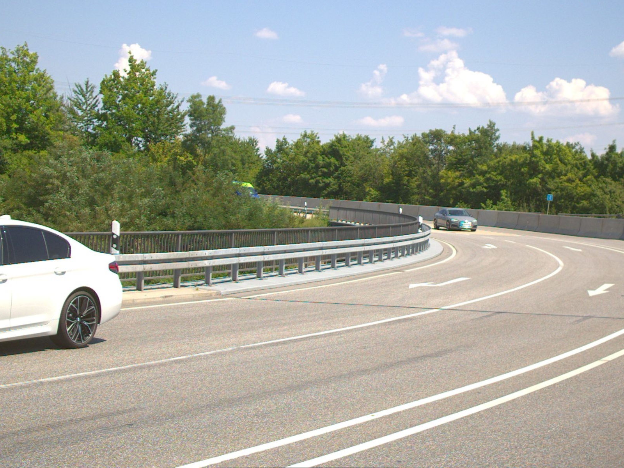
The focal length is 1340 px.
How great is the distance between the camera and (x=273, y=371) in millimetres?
13775

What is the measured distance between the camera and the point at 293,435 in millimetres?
9761

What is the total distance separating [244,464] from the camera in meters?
8.59

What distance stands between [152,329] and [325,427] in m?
8.23

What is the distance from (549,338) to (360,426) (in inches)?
337

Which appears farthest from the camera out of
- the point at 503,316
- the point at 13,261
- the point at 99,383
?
the point at 503,316

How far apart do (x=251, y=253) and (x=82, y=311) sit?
470 inches

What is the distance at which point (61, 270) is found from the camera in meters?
14.9

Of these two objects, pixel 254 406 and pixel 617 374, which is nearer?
pixel 254 406

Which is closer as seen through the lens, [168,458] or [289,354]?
[168,458]

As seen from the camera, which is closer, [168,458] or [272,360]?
[168,458]

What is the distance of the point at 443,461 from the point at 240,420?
218 centimetres

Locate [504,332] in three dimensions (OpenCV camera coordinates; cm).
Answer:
(274, 140, 1905)

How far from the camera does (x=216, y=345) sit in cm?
1620

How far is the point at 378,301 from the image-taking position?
80.9ft

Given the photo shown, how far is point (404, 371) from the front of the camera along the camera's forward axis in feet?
46.0

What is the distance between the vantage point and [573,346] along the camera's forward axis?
17141 millimetres

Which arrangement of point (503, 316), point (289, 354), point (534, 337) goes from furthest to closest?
point (503, 316)
point (534, 337)
point (289, 354)

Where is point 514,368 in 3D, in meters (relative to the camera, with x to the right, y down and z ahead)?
(2.21, 1.46, 14.56)

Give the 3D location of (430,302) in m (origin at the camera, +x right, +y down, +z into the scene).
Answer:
(2.19, 1.26, 24.69)

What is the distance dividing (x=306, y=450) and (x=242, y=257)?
57.6ft

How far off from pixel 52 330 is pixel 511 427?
6187 mm

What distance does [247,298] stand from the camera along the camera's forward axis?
24220 mm
